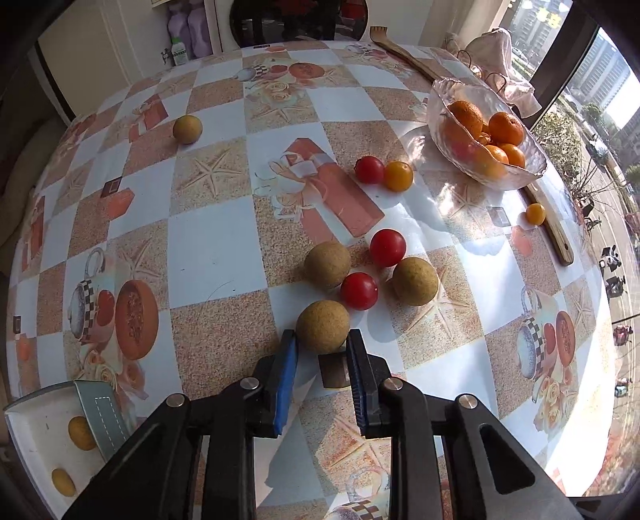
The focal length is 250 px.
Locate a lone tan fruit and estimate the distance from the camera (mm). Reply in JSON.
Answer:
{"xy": [187, 129], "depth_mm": 154}

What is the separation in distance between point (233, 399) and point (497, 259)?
0.190m

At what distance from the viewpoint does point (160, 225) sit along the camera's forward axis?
14.5cm

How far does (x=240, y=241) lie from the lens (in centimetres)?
14.5

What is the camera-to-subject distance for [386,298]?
5.48 inches

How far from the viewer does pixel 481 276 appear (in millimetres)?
148

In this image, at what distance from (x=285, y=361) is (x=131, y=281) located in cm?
12.6

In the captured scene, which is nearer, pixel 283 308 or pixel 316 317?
pixel 316 317

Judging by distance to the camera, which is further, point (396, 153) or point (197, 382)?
point (396, 153)

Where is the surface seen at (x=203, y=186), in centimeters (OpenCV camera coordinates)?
(-8.6, -6.3, 15.7)

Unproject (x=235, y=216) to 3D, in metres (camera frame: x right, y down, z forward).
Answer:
(-0.056, -0.037, 0.150)

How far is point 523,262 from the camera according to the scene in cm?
15.6

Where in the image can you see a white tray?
[36, 432]

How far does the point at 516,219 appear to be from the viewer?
0.557 ft

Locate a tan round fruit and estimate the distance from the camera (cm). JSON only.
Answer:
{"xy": [322, 326], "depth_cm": 11.1}

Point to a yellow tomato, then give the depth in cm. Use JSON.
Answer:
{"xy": [398, 175], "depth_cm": 15.2}

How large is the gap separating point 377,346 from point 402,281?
0.038m

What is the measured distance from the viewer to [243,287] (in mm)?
136

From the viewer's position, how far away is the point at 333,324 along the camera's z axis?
0.369 feet

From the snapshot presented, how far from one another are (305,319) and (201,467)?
4.48 inches

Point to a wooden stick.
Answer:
(554, 236)
